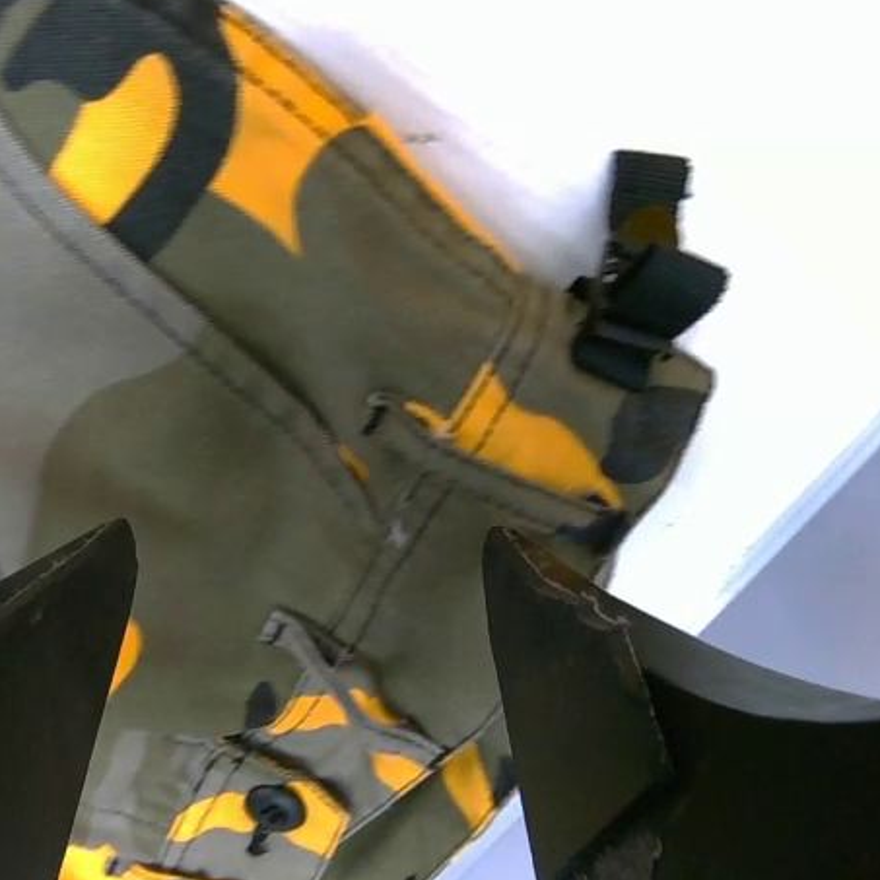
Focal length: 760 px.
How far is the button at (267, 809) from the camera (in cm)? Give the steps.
Real size ~ 1.7 cm
Endpoints: (247, 809), (304, 809)
Size in pixels = 304 - 247 = 57 px
Depth = focal length * real size / size in pixels = 760 * 1.7 / 57 = 22.7 cm
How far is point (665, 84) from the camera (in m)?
0.14
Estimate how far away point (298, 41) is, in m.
0.14
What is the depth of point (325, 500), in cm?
17.0
